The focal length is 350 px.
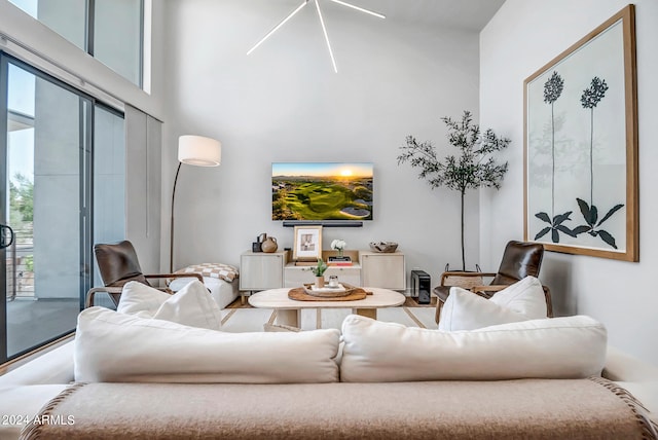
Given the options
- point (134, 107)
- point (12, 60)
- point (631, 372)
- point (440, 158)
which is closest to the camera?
point (631, 372)

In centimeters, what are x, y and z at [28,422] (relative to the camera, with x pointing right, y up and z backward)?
(-67, -45, -78)

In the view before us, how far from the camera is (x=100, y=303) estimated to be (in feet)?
11.7

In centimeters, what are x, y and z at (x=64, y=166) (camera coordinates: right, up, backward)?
(-235, 48, -309)

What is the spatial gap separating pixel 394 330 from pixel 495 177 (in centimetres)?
369

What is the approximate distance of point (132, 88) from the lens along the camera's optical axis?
12.7 feet

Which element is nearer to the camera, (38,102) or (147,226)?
(38,102)

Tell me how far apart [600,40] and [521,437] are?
9.79 ft

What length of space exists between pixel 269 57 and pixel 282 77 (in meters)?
0.32

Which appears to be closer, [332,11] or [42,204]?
[42,204]

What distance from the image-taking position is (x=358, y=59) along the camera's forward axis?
182 inches

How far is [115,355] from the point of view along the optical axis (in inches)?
33.9

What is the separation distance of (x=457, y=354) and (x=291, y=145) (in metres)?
4.08

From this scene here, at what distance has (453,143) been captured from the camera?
14.7ft

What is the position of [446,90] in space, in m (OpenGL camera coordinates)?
(1.57, 1.72, -4.63)

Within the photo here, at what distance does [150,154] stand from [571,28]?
4468 mm

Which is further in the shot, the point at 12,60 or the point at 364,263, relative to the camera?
the point at 364,263

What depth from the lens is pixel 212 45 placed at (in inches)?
182

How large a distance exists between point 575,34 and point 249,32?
367 centimetres

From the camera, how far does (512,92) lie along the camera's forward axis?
151 inches

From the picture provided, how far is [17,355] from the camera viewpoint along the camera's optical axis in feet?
8.71

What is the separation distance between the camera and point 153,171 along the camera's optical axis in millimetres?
4316

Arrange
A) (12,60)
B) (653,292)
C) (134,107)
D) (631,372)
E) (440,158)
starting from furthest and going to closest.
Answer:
(440,158)
(134,107)
(12,60)
(653,292)
(631,372)
